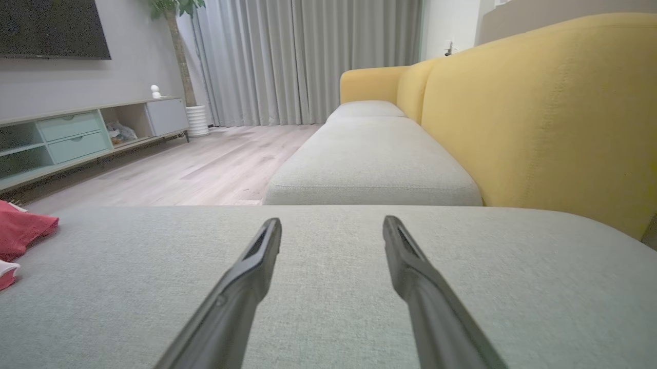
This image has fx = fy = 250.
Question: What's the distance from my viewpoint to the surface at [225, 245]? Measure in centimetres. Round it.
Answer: ~32 cm.

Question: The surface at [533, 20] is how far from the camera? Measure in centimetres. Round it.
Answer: ~92 cm.

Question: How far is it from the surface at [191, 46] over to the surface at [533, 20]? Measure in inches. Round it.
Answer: ~148 in.

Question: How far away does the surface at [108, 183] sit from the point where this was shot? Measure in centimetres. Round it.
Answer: ~172 cm.

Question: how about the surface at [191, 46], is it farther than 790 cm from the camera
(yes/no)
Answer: No.

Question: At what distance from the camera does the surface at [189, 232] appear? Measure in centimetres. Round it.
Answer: ~36 cm.

